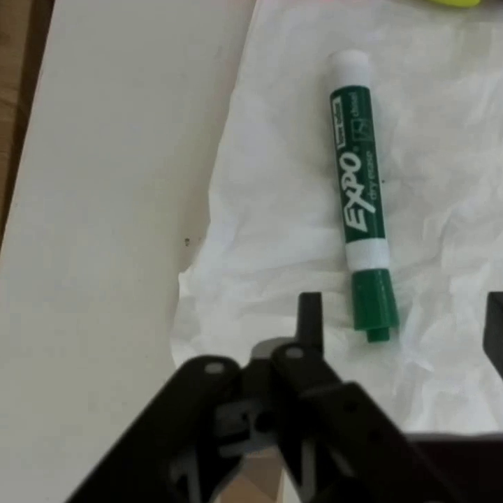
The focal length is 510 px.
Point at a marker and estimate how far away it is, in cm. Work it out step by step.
Location: (360, 168)
Opposite edges: (344, 51), (378, 342)
Span in pixels = √((378 - 344)² + (342 - 51)²) = 293 px
Real span ≈ 11.8 cm
Depth = focal length · real span / span in pixels = 510 · 11.8 / 293 = 20.5 cm
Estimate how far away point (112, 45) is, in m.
0.23
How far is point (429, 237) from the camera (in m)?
0.20
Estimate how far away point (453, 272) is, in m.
0.20
